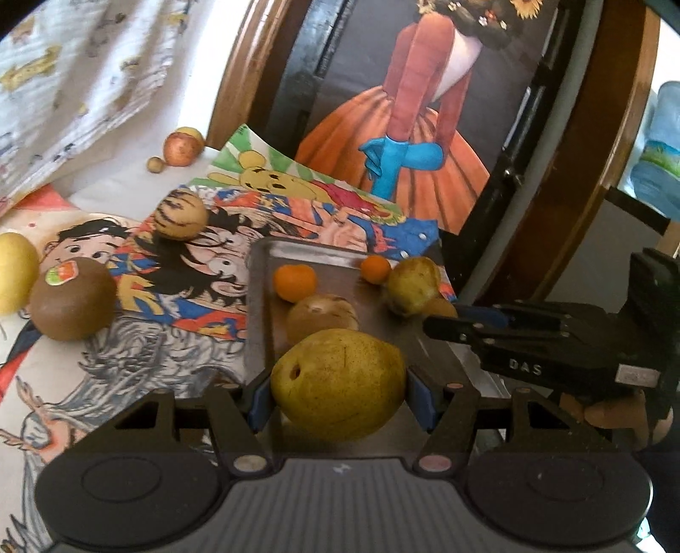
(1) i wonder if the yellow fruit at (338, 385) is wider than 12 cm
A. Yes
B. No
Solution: B. No
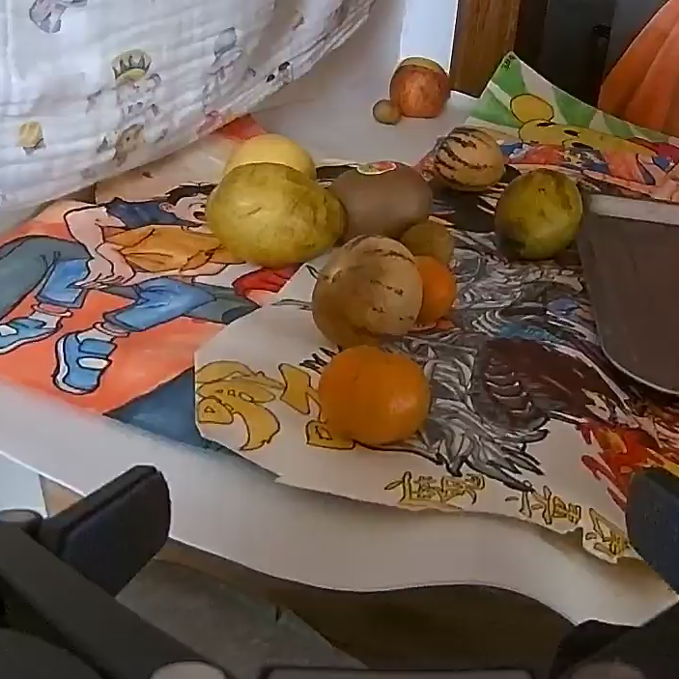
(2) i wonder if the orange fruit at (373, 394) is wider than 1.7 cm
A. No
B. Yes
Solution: B. Yes
